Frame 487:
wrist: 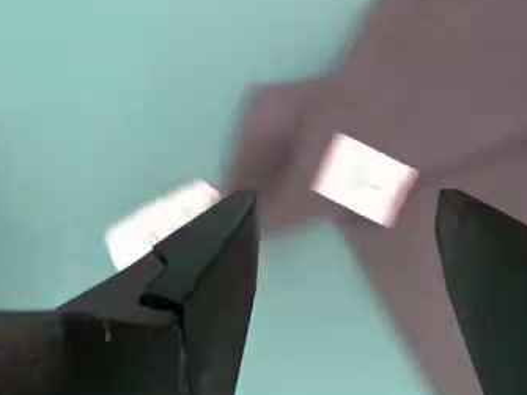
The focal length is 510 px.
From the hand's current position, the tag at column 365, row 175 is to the right.
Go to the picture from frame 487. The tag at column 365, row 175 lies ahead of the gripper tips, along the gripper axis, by 10.8 centimetres.
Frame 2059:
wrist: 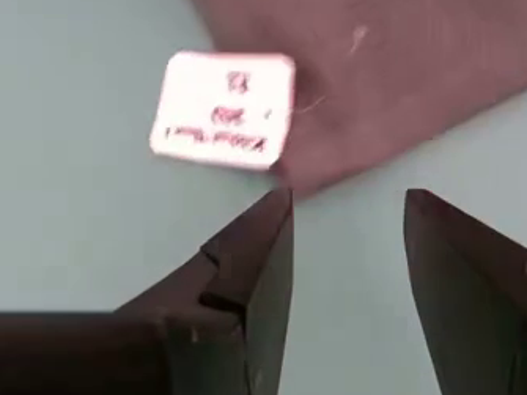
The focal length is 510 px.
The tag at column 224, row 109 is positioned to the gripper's left.
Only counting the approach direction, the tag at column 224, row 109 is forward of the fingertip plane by 7.3 centimetres.
